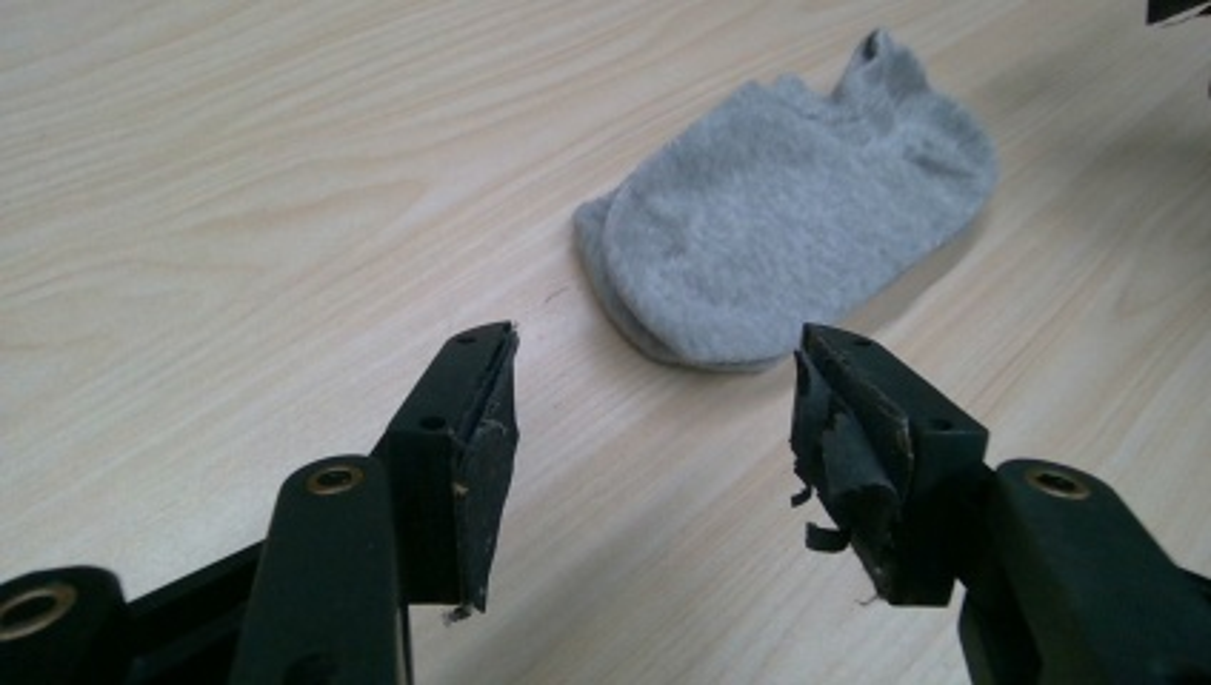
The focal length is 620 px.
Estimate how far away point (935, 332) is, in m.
0.19
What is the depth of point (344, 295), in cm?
17.4
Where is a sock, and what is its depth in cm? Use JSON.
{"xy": [792, 235], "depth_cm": 19.1}
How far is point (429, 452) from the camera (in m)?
0.07
